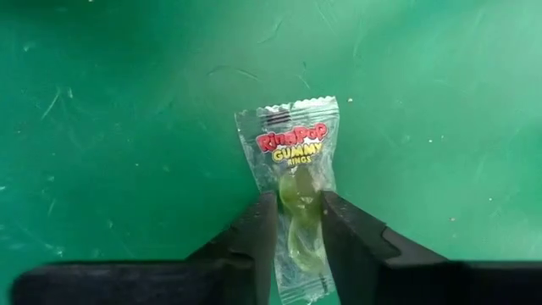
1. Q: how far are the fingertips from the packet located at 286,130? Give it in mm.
30mm
